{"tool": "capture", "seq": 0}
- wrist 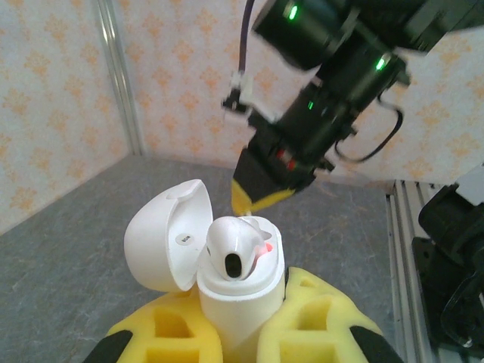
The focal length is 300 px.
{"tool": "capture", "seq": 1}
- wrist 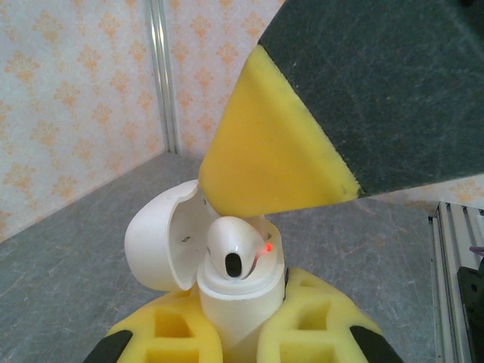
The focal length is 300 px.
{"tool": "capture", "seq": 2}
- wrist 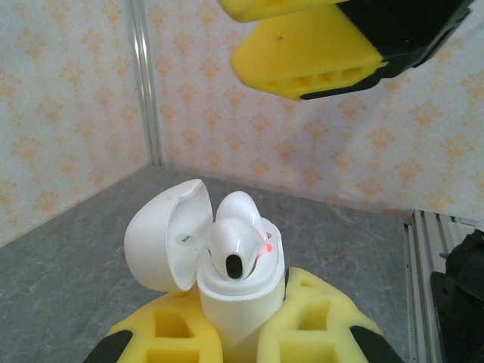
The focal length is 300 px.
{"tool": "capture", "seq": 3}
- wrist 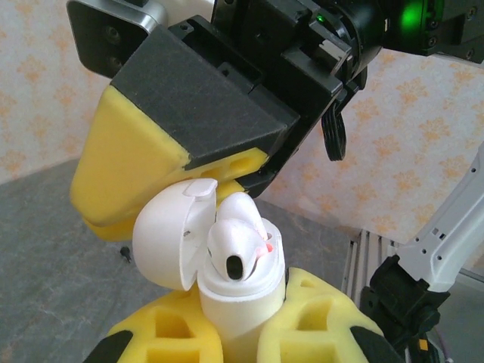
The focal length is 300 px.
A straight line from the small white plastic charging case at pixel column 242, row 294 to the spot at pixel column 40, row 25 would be 0.75 meters long.
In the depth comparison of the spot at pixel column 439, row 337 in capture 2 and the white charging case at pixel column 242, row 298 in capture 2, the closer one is the white charging case at pixel column 242, row 298 in capture 2.
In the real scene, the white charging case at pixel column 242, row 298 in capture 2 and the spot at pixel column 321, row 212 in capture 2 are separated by 0.64 meters, point to point.
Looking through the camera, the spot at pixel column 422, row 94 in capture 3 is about 0.60 meters away.
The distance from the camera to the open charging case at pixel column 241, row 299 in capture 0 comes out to 0.06 meters.
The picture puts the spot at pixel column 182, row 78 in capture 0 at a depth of 0.77 meters.
